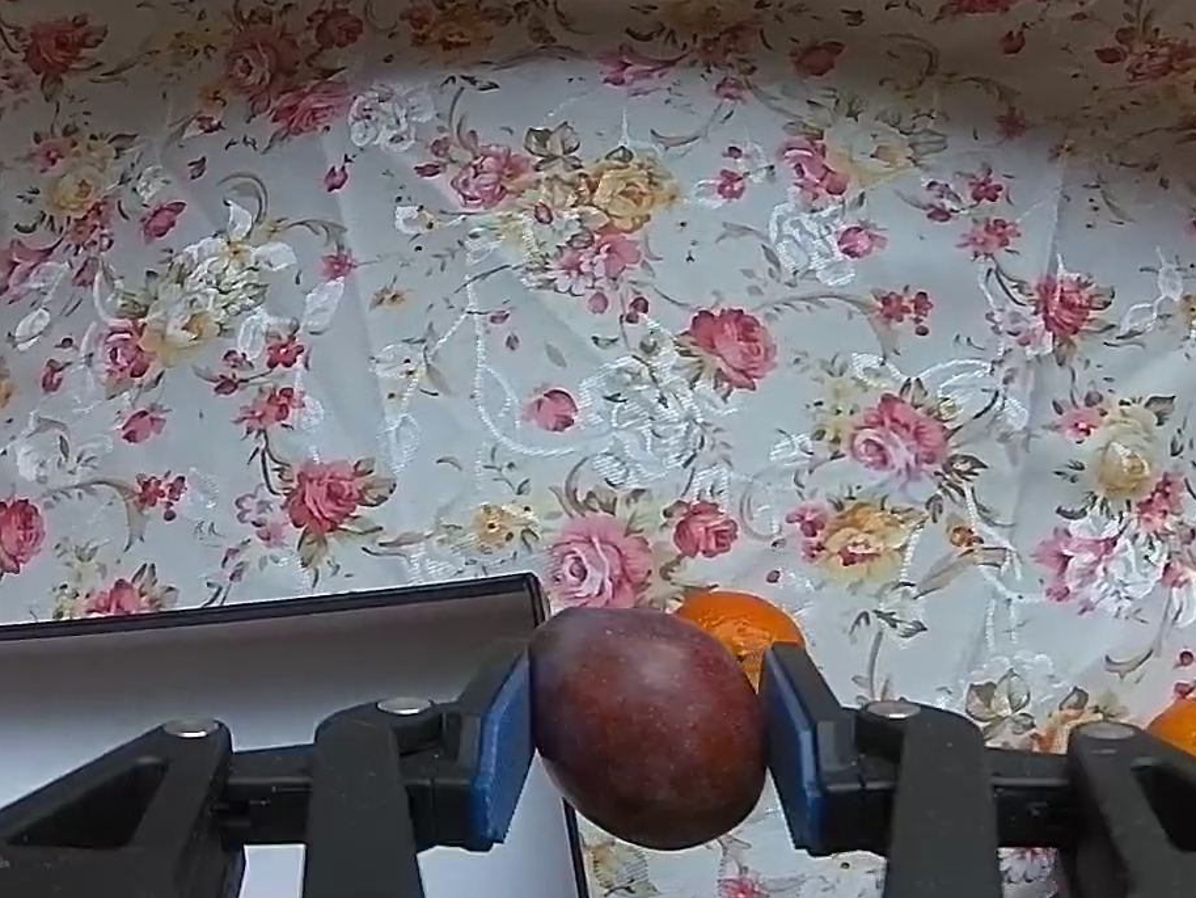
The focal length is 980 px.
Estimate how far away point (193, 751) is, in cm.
8.8
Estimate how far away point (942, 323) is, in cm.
29.3
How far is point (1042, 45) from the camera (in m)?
0.295
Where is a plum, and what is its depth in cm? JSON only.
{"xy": [646, 725], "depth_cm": 12.1}
